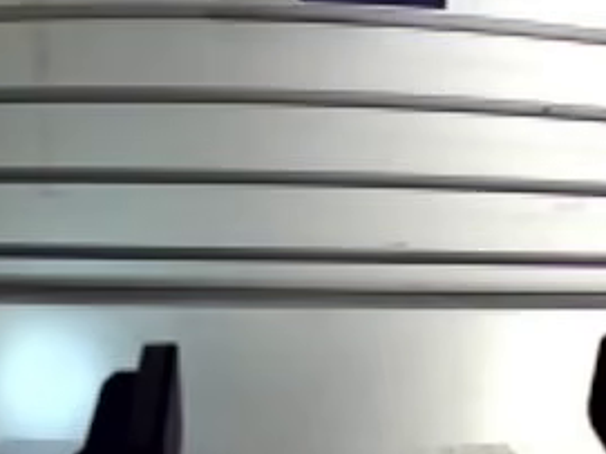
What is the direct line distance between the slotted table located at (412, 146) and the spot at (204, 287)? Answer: 15.8 centimeters
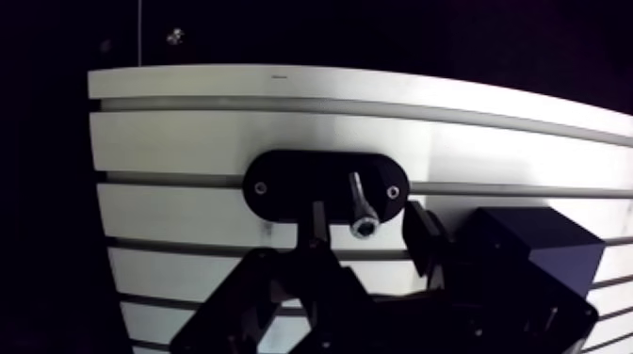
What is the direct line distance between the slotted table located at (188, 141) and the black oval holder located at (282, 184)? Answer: 6.6 centimeters
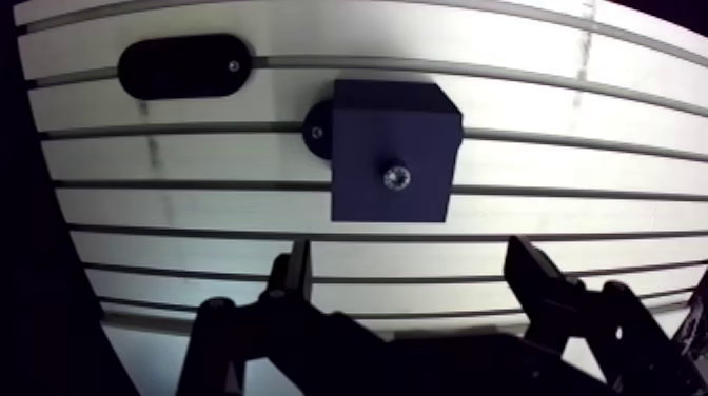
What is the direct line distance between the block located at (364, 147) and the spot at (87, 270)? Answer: 34.0 centimeters
